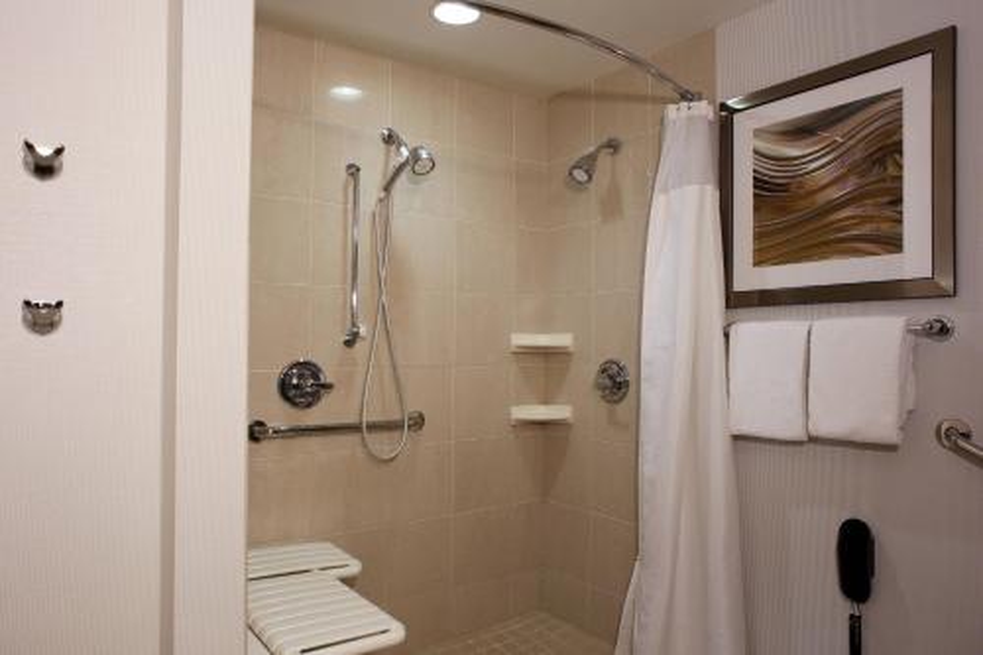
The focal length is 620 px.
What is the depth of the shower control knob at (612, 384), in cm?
228.7
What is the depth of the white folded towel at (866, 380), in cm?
152.9
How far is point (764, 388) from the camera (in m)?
1.712
